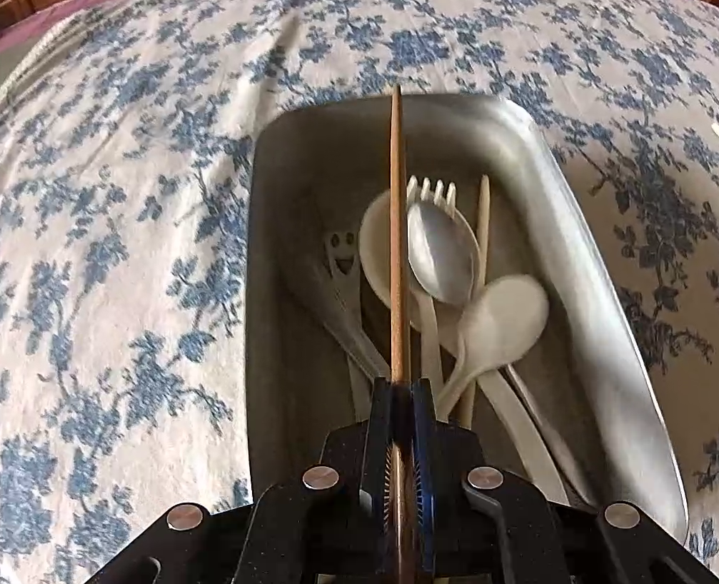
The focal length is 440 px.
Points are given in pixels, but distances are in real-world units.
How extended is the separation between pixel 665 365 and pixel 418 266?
12.6cm

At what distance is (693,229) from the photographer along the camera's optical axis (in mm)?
203

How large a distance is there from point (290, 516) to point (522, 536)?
40 millimetres

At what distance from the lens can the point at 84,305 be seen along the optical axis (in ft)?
0.653

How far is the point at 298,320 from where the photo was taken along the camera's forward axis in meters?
0.186

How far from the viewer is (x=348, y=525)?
0.240ft

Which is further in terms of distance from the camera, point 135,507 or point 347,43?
point 347,43

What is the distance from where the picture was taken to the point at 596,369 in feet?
0.470

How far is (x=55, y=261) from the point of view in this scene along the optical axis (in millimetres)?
215

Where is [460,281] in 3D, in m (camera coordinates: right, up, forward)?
(0.040, 0.004, 0.169)

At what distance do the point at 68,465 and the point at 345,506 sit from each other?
15.9 cm

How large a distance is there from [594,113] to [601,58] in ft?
0.323

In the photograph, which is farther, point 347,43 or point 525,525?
point 347,43

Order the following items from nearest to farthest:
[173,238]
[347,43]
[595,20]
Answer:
[173,238], [347,43], [595,20]

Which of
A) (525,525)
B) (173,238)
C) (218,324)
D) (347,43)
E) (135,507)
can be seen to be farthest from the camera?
(347,43)

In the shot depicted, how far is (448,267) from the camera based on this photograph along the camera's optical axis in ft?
0.549

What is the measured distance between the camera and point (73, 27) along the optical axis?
402mm

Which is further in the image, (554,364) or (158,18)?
(158,18)

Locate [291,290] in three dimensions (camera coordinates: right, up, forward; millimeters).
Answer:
(-30, 1, 192)

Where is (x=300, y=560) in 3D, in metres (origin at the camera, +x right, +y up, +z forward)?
(-0.010, -0.043, 0.060)

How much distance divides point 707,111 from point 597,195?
196 millimetres

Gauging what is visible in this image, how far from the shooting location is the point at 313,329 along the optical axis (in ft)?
0.608

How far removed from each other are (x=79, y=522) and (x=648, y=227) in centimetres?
32.2
